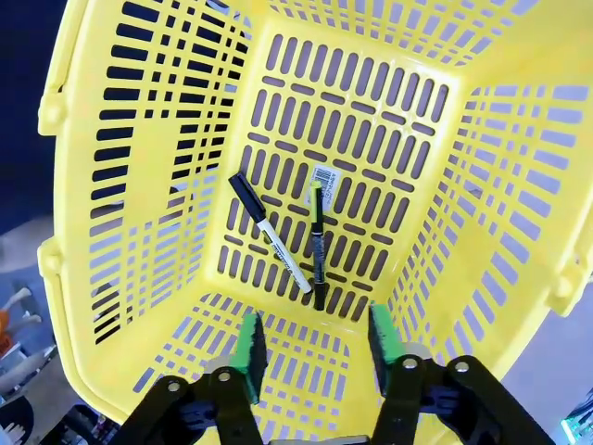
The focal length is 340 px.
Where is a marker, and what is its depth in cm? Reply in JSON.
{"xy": [239, 184], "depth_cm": 30.3}
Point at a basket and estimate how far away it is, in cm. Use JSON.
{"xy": [443, 111], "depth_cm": 26.1}
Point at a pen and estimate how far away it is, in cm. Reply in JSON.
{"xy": [316, 187], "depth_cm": 29.3}
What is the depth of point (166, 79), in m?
0.190
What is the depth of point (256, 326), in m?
0.139
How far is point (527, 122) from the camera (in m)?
0.151
